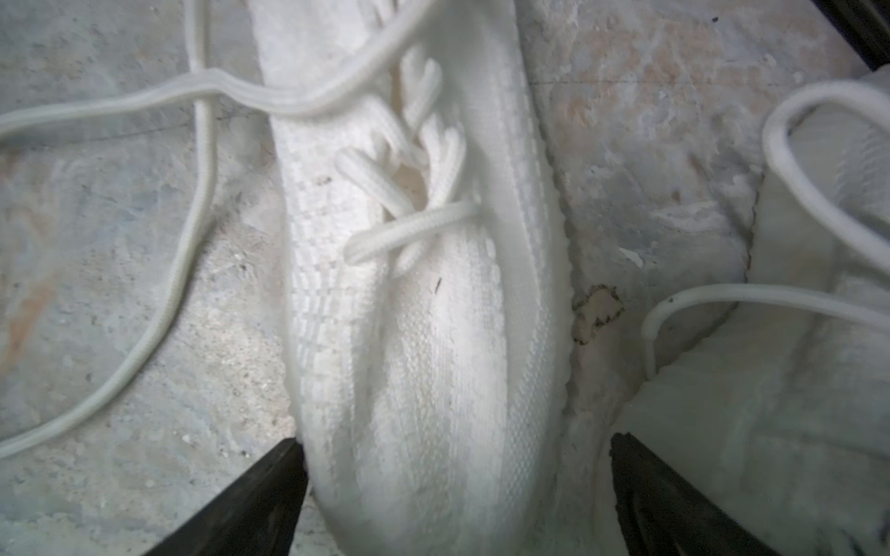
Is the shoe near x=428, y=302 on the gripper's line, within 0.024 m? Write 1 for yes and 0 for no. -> 0
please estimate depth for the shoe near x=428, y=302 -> about 0.085 m
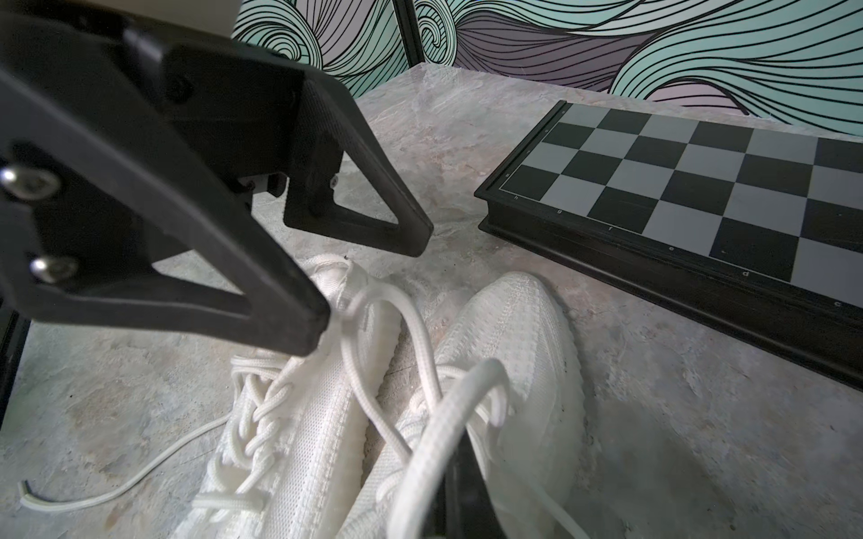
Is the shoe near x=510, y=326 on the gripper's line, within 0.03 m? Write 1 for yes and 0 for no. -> 0
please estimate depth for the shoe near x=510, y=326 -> about 0.181 m
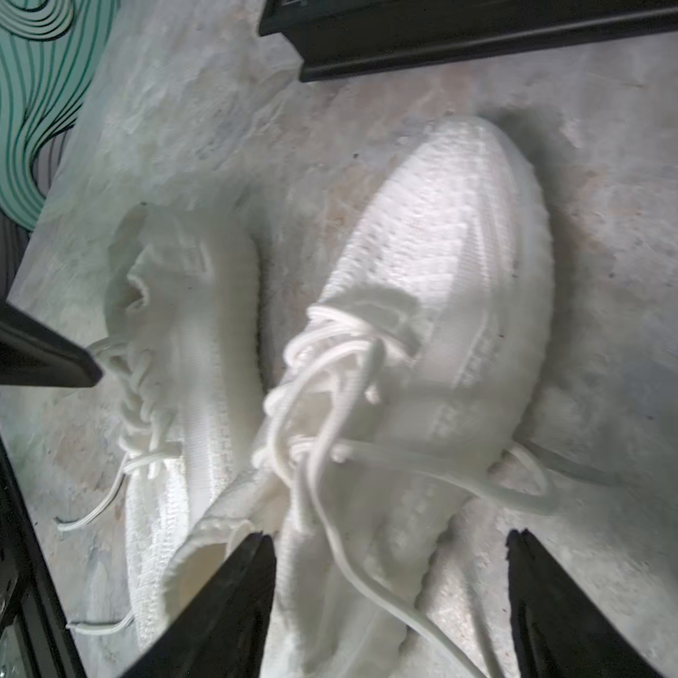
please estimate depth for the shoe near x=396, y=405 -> about 0.131 m
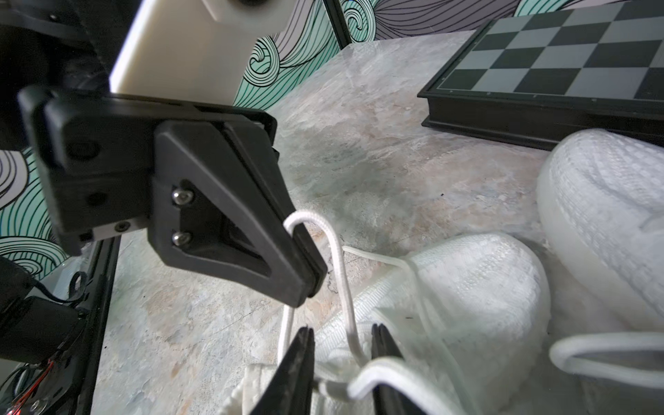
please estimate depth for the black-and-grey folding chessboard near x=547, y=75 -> about 0.199 m
